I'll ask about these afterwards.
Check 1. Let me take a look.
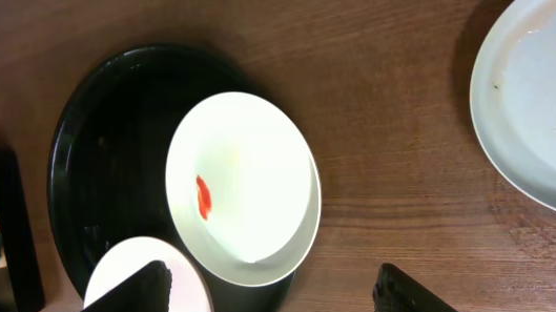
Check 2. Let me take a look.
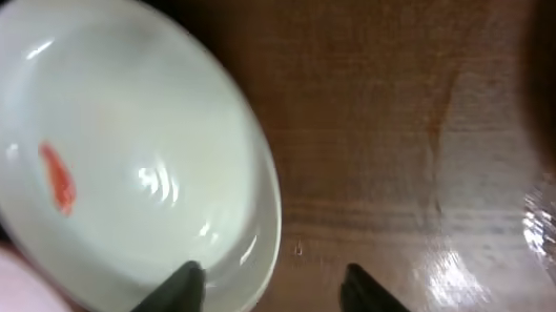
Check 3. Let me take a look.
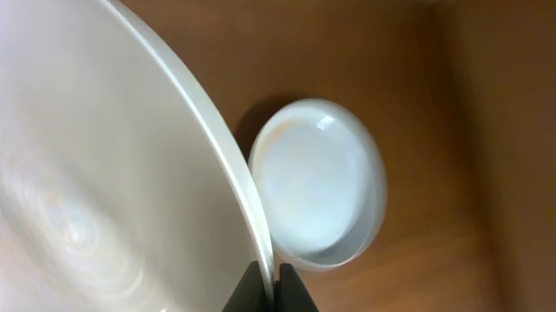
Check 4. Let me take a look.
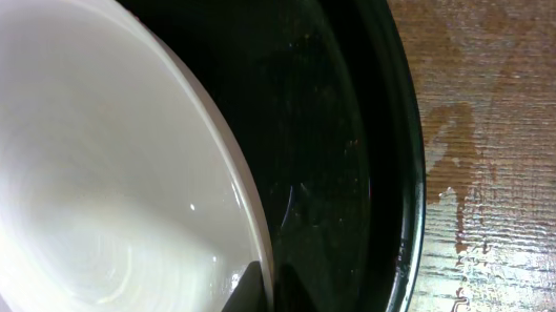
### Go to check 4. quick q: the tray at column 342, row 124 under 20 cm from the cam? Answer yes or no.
yes

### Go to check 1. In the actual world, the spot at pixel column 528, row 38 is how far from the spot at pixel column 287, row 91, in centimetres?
19.9

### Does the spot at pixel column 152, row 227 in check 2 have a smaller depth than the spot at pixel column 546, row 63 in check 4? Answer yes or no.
no

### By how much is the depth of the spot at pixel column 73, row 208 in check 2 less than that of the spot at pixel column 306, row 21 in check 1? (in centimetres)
12.3

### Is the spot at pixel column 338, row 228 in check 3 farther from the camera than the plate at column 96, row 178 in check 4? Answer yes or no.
yes

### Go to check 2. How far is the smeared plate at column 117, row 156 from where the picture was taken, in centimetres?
19.4

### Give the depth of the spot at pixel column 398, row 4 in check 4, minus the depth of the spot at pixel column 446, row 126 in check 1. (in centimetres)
-16.3

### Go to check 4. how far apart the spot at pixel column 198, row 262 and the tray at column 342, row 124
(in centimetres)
7.8

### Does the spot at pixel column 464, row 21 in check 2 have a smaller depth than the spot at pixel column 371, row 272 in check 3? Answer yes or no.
yes

